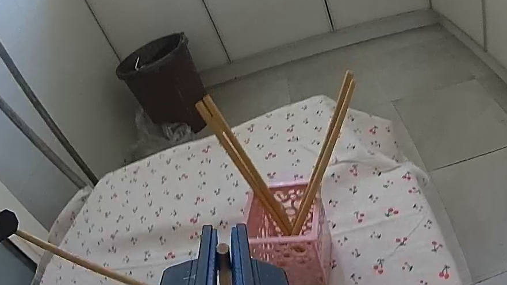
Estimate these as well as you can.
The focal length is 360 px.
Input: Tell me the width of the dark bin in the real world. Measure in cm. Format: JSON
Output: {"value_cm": 21}
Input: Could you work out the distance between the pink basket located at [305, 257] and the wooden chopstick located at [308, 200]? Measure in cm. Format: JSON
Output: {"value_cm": 6}
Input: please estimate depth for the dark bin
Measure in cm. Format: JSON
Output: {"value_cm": 104}
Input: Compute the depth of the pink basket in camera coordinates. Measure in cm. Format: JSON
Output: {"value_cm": 33}
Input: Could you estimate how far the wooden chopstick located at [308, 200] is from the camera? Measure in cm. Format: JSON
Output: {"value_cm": 33}
